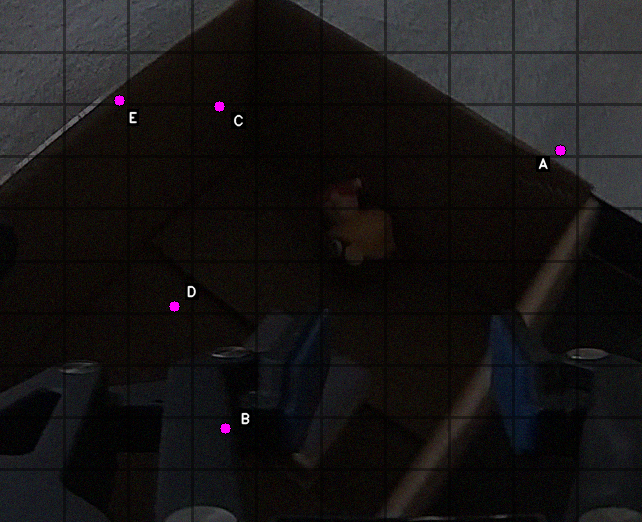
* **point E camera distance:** 22.9 centimeters.
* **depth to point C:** 28.6 centimeters.
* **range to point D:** 29.1 centimeters.
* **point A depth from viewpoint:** 37.7 centimeters.
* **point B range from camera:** 8.1 centimeters.
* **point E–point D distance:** 9.6 centimeters.
